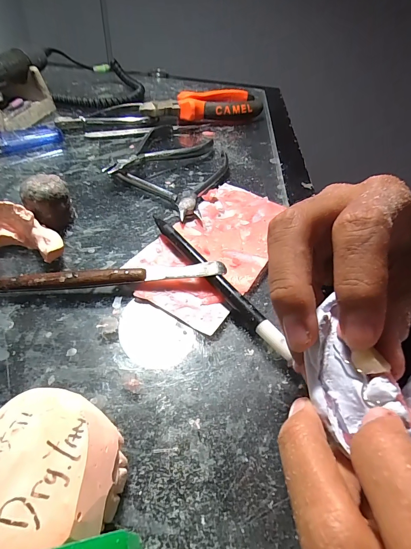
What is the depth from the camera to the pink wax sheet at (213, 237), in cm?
22.4
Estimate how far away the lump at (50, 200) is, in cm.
21.9
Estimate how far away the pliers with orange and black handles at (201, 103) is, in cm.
38.2
